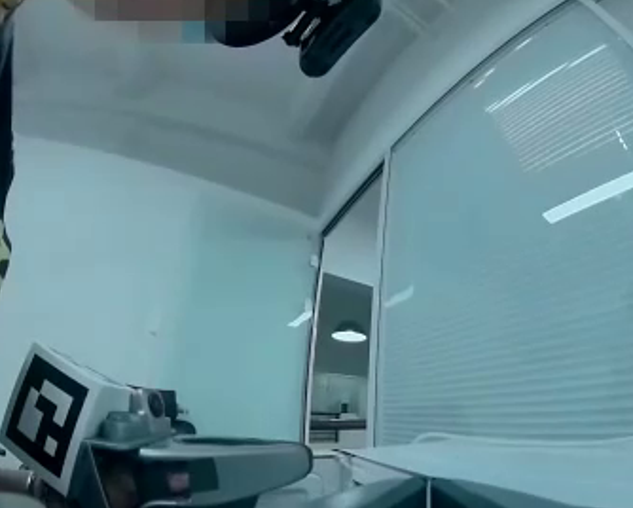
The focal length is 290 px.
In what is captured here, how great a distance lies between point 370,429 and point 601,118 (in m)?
1.165

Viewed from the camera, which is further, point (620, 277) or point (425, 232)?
point (425, 232)

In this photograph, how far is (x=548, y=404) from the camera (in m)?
0.359

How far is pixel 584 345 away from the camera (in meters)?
0.339

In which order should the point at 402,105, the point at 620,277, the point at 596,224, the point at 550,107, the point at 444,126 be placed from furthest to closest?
1. the point at 402,105
2. the point at 444,126
3. the point at 550,107
4. the point at 596,224
5. the point at 620,277

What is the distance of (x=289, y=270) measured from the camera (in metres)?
2.159

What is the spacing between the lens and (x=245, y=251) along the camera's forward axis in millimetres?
2141

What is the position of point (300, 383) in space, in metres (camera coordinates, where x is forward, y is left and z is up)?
(1.774, 0.141, -0.813)

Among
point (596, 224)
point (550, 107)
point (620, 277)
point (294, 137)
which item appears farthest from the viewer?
point (294, 137)

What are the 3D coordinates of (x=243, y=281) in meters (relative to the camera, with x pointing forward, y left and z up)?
(2.025, 0.488, -0.171)

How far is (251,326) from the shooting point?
1884 millimetres

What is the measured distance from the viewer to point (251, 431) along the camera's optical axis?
1.566 metres

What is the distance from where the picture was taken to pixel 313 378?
1750 mm

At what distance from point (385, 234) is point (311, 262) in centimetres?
108.9

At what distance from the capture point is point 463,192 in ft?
2.735

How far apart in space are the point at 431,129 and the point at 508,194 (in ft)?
2.069

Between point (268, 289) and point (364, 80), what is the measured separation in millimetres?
1713

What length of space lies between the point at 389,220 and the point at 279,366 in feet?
3.813

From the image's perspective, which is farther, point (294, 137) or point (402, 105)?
point (294, 137)

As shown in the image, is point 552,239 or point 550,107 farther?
point 550,107

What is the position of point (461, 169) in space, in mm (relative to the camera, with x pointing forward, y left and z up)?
(883, -450, 302)

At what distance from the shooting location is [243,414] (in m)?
1.606

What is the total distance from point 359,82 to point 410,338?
6.979ft
